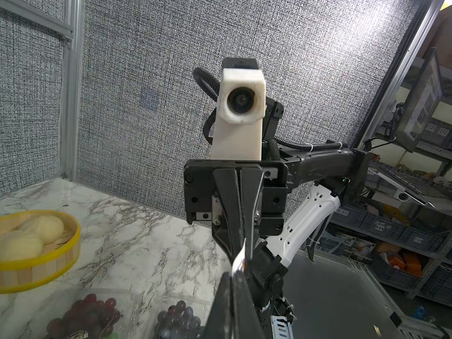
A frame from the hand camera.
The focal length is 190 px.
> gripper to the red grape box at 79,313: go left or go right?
left
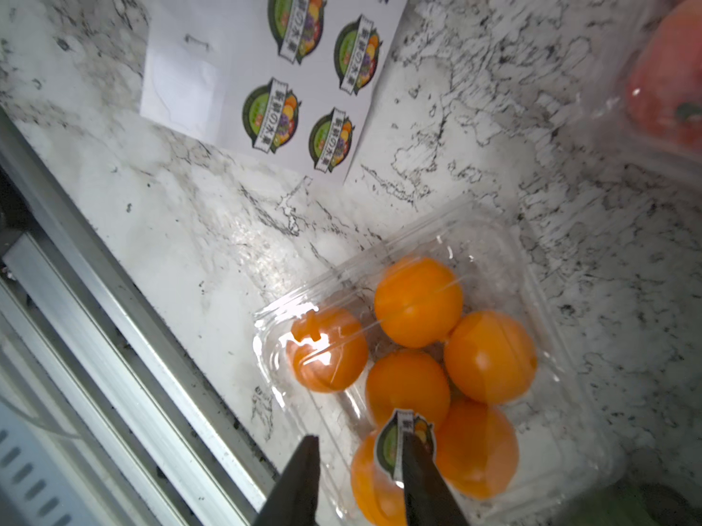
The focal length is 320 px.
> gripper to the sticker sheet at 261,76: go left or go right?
left
